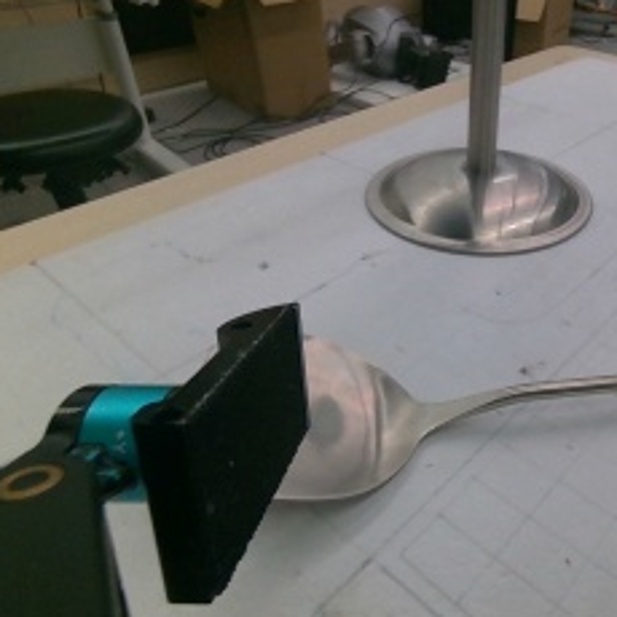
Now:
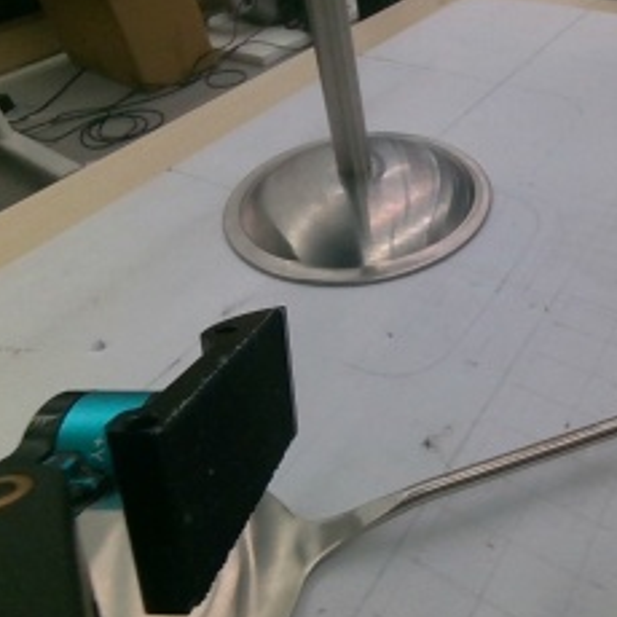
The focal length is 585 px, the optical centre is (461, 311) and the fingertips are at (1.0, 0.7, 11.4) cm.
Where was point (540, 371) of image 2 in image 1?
out of view
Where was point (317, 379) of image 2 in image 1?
[436, 313]
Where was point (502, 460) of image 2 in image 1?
[587, 381]
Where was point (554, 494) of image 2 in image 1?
out of view
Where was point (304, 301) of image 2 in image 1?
[428, 259]
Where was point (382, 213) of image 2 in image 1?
[495, 206]
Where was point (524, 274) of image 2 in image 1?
[615, 268]
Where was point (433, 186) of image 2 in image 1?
[540, 194]
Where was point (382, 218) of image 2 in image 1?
[494, 210]
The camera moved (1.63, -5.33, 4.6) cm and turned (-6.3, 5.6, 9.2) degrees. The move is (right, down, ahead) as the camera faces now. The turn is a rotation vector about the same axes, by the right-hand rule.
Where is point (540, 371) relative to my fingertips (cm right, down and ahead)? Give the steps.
Match in image 1: out of view, so can't triangulate
Estimated depth ~ 23.9 cm
Right of the camera = (x - centre x) * depth / focal length = (540 - 461) * 23.9 / 585 = 3.2 cm
Down from the camera = (y - centre y) * depth / focal length = (371 - 311) * 23.9 / 585 = 2.5 cm
From the fingertips = (right, down, depth) - fingertips = (3.2, 2.5, 23.9) - (1.0, 0.7, 11.4) = (2.2, 1.8, 12.5) cm
Between the fingers? no
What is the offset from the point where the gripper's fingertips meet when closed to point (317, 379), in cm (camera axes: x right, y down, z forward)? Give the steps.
Match in image 1: (436, 313)
Lens distortion: small
With the camera's turn undone = (436, 313) rotated by (6.3, -5.6, -9.2) degrees = (374, 257)
Parallax in y = 257 - 379 = -122 px
Pixels from centre = 257 - 311 = -54 px
Depth = (focal length * move down - pixels from centre * move ahead) / parallax = (585 * (-5.33) - (-54) * 4.6) / (-122) = (-3118.05 - (-248.4)) / (-122) = -2869.65 / (-122) = 23.5 cm
Right of the camera = (x - centre x) * depth / focal length = (317 - 461) * 23.5 / 585 = -5.8 cm
Down from the camera = (y - centre y) * depth / focal length = (379 - 311) * 23.5 / 585 = 2.7 cm
From the fingertips = (right, down, depth) - fingertips = (-5.8, 2.7, 23.5) - (1.0, 0.7, 11.4) = (-6.8, 2.0, 12.1) cm
Between the fingers? no
